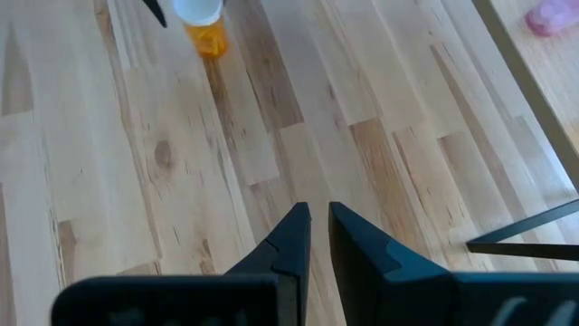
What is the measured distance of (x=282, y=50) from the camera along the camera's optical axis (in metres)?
0.34

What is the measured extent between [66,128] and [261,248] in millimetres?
334

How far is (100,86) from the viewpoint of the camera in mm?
317

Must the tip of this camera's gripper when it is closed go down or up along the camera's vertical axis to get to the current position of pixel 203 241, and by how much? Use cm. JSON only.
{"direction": "down", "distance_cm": 5.6}

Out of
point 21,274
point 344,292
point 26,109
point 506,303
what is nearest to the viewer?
point 506,303

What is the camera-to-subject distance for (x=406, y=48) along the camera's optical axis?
35.4 cm

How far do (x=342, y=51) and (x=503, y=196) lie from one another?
0.796 feet

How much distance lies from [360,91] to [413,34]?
107mm

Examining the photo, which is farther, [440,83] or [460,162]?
[440,83]

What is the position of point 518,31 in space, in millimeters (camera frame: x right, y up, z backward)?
(147, 88, -192)

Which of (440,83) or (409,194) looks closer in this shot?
(409,194)

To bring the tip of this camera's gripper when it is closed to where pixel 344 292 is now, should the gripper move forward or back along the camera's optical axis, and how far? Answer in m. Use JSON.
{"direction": "back", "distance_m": 0.023}

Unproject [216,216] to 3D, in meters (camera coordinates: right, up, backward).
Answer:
(-0.079, -0.052, -0.293)

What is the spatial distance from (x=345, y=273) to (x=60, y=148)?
0.34m

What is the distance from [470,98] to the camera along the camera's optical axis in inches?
13.55

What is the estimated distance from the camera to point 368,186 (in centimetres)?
31.1

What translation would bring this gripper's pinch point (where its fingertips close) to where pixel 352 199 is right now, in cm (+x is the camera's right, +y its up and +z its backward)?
(4.9, -1.8, -19.7)

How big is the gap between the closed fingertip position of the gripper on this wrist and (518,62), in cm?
17.9

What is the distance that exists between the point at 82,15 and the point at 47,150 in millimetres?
163

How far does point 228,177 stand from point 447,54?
299mm

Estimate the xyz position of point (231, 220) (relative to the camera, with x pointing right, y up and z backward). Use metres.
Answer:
(-0.064, -0.056, -0.293)

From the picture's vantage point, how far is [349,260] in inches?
3.10

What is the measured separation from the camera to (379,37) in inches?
14.01

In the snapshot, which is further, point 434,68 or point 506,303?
point 434,68

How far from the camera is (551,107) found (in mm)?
180

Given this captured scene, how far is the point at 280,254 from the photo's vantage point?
66 mm

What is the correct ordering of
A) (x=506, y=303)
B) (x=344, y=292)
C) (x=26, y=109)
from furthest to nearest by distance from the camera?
(x=26, y=109) → (x=344, y=292) → (x=506, y=303)
